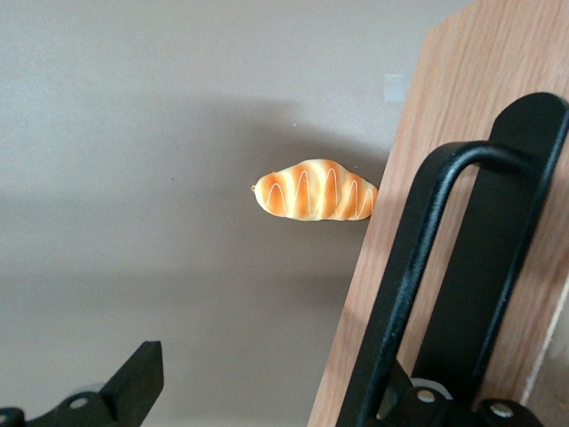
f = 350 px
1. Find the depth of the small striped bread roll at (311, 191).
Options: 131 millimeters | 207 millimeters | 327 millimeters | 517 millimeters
327 millimeters
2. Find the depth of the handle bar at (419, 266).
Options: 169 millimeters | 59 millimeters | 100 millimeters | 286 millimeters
100 millimeters
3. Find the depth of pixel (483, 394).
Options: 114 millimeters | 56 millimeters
114 millimeters
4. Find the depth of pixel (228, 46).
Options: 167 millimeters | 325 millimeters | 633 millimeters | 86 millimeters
325 millimeters
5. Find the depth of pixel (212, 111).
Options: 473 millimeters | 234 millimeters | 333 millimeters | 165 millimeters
333 millimeters
